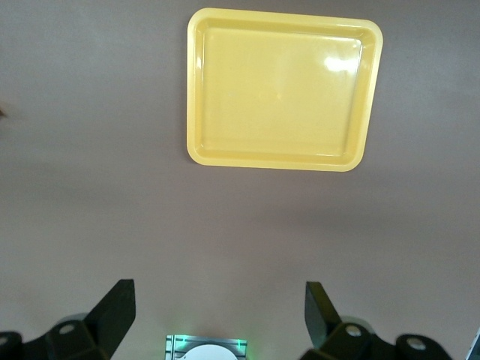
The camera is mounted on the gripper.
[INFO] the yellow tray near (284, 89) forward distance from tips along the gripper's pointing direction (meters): 0.397
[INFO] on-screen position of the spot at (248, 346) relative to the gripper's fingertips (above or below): below
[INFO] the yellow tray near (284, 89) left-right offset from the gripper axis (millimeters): 94 to the right
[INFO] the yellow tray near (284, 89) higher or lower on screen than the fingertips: higher
